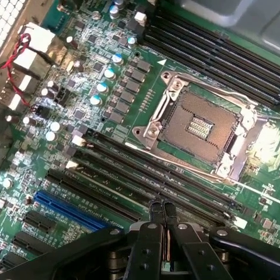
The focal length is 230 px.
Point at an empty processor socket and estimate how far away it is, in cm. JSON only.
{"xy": [202, 125], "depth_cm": 20.4}
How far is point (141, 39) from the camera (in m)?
0.20
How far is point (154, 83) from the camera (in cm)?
20.5
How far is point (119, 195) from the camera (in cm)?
20.2
